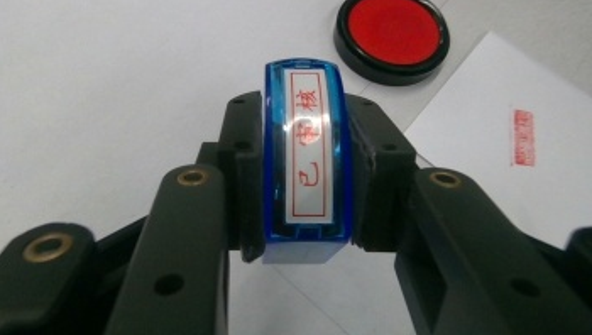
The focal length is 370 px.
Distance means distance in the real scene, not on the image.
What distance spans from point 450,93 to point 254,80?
11.6 cm

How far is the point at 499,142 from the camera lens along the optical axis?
21.2 cm

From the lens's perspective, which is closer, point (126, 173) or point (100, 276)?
point (100, 276)

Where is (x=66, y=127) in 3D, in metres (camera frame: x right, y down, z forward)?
(-0.121, -0.021, 0.186)

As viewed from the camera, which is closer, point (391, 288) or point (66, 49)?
point (391, 288)

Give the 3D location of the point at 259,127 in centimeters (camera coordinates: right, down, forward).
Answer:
(-1.0, -1.1, 9.7)

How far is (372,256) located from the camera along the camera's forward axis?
18.0 centimetres

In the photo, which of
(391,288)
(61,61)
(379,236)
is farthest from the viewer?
(61,61)

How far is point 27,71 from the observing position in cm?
19.6

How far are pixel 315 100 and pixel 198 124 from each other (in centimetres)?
11.0

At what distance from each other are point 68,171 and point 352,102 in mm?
148

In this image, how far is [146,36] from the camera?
213 mm

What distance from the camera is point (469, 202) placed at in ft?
0.25

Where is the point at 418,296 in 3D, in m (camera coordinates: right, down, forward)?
(0.025, 0.027, 0.079)

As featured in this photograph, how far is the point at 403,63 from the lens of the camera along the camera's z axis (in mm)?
213

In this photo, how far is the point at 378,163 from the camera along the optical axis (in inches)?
3.39

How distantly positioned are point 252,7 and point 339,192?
17.6cm

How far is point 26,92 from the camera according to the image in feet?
0.62

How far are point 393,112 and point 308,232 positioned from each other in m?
0.14

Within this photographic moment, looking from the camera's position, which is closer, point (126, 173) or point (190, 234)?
point (190, 234)

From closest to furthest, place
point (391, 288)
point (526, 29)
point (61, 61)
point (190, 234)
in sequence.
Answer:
point (190, 234) → point (391, 288) → point (61, 61) → point (526, 29)

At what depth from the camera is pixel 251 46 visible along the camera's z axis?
0.22 m

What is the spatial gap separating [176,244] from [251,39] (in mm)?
185
